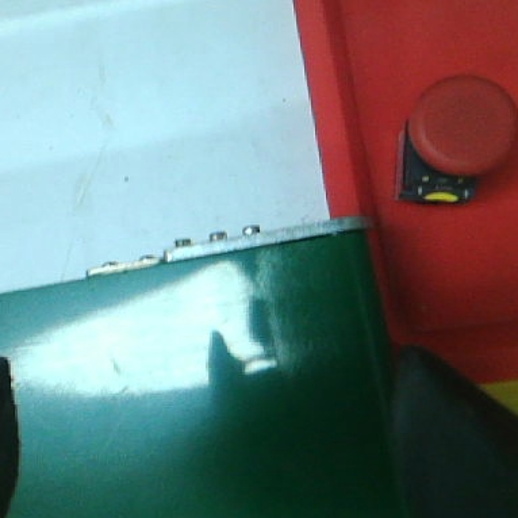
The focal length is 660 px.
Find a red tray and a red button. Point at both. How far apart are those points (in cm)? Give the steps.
Red tray: pixel (513, 281), depth ≈ 30.1 cm
Red button: pixel (465, 115), depth ≈ 24.5 cm
Difference in the image plane ≈ 7.9 cm
Depth difference = 30.1 - 24.5 = 5.6 cm
Straight-line distance = √(difference in the image plane² + depth difference²) = √(7.9² + 5.6²) = 9.7 cm
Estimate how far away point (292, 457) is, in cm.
24.0
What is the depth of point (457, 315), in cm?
30.1
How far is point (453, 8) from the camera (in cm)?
32.8
